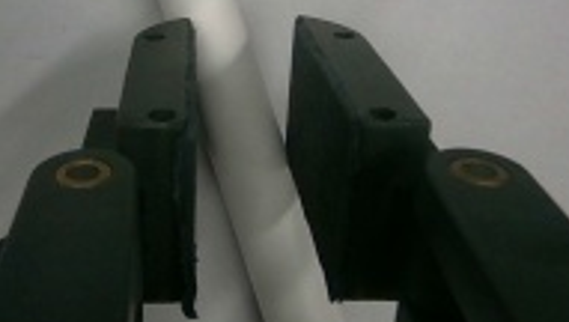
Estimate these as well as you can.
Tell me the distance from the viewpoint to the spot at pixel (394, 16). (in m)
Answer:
0.125 metres.
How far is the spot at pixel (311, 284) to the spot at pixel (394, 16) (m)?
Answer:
Just about 0.053 metres.
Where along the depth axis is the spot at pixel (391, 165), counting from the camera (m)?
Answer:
Around 0.075 metres.
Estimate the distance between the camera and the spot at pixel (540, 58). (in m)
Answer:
0.134 metres from the camera.
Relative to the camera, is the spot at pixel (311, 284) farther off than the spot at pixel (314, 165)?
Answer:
Yep
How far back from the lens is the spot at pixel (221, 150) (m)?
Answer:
I'd estimate 0.101 metres.
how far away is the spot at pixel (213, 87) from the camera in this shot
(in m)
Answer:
Looks like 0.099 metres.
